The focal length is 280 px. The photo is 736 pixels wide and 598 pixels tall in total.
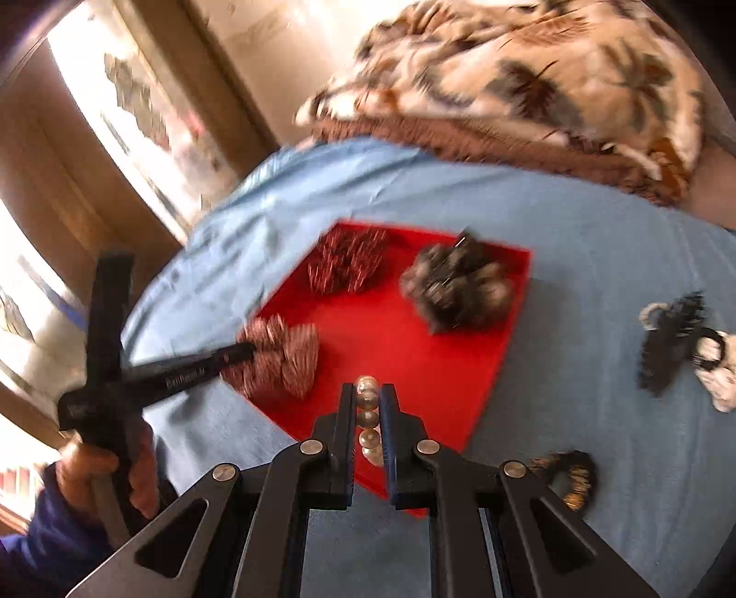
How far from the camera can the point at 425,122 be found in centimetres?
41.8

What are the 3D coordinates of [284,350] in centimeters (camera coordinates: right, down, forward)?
(-7.0, 3.0, 24.5)

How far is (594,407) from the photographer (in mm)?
154

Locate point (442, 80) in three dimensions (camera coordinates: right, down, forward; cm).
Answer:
(12.9, -38.4, 32.4)

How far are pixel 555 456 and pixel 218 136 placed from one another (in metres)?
1.264

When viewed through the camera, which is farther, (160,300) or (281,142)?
(281,142)

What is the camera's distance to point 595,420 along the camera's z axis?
14.8 centimetres

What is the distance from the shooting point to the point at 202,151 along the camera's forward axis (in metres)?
0.809

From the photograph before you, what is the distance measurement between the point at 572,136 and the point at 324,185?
1.449ft

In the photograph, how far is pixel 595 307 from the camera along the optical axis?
0.646 feet

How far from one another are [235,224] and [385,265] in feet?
1.281

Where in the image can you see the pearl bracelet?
(368, 414)

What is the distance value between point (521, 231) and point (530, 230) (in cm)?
1.1

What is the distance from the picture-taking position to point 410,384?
21.8 centimetres

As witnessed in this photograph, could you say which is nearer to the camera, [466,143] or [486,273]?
[486,273]

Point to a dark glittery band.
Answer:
[566, 479]

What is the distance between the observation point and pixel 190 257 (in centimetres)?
51.5

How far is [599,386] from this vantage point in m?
0.161

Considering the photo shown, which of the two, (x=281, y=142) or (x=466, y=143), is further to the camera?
(x=281, y=142)
